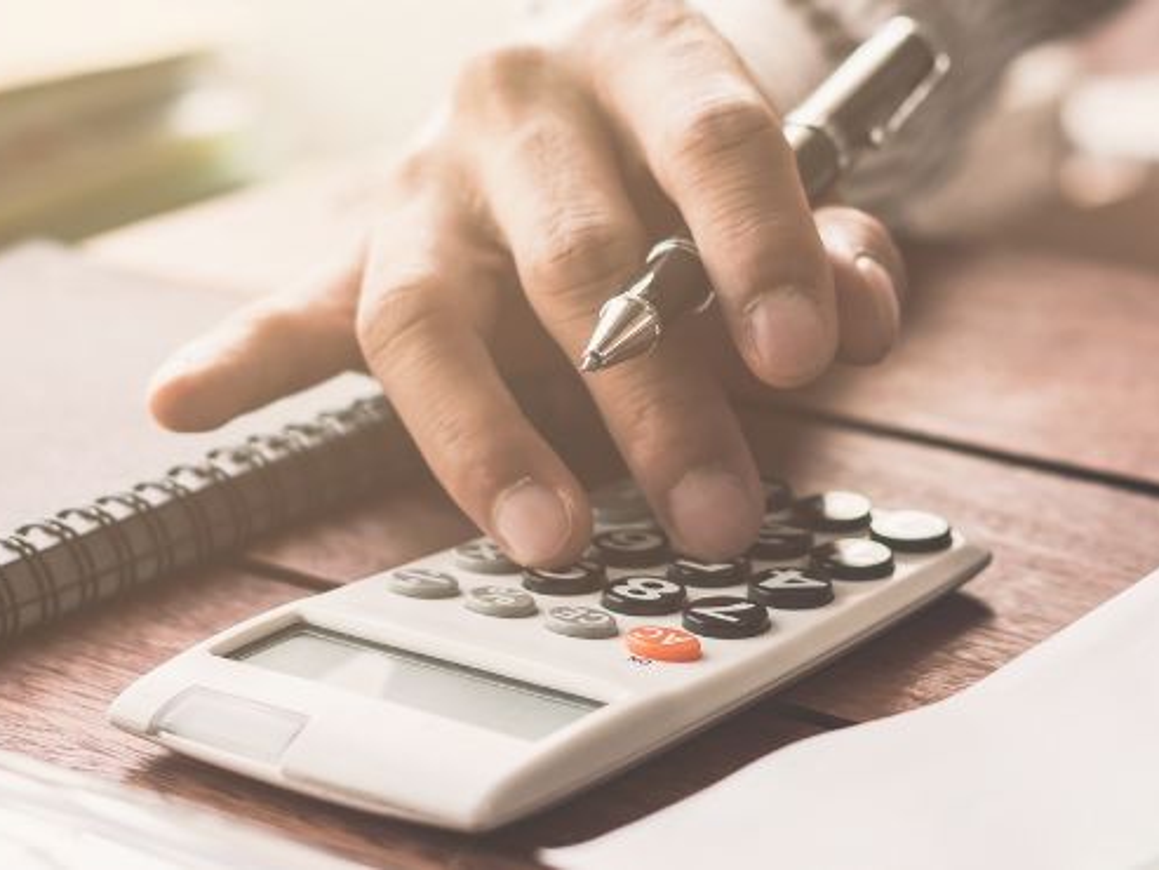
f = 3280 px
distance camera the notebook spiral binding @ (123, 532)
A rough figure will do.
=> 49 cm
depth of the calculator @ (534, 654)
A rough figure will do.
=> 44 cm
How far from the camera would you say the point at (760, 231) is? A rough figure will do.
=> 49 cm
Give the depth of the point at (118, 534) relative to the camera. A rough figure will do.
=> 49 cm
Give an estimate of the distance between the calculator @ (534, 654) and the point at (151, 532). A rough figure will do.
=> 8 cm
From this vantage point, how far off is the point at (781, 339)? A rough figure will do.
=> 48 cm
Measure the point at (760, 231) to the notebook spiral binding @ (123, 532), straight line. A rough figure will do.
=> 11 cm
